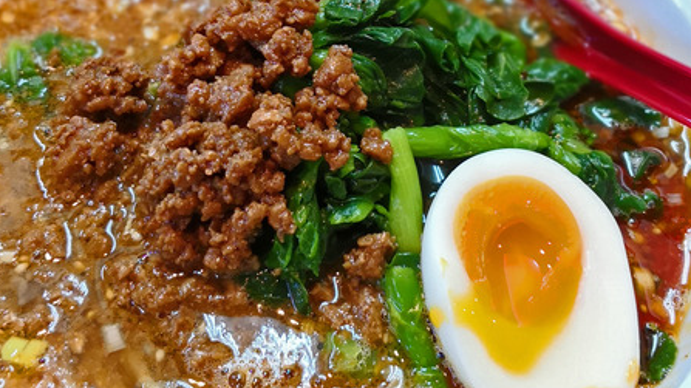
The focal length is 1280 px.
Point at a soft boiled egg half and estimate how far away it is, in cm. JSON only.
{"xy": [532, 296], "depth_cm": 24.2}
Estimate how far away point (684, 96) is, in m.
0.260
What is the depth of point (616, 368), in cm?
23.7
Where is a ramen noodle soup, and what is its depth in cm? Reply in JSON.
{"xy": [266, 223], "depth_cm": 24.8}
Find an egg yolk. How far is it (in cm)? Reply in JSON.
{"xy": [517, 268], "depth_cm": 24.6}
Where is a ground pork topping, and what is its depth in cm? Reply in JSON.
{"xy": [215, 124], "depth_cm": 25.2}
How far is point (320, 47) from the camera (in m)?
0.265
